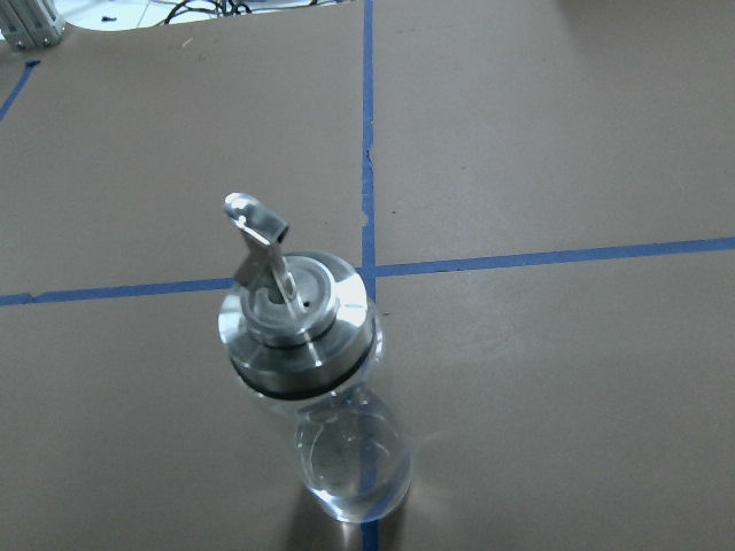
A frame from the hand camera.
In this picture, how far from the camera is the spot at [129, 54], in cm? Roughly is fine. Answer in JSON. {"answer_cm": 62}
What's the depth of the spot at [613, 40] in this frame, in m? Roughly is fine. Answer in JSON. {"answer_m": 0.53}
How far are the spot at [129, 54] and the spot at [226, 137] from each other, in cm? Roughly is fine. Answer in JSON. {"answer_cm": 22}
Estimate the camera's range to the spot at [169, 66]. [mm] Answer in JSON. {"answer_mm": 593}
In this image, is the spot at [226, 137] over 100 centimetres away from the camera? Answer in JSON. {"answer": false}
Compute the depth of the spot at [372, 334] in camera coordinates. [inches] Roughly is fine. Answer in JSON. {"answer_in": 7}
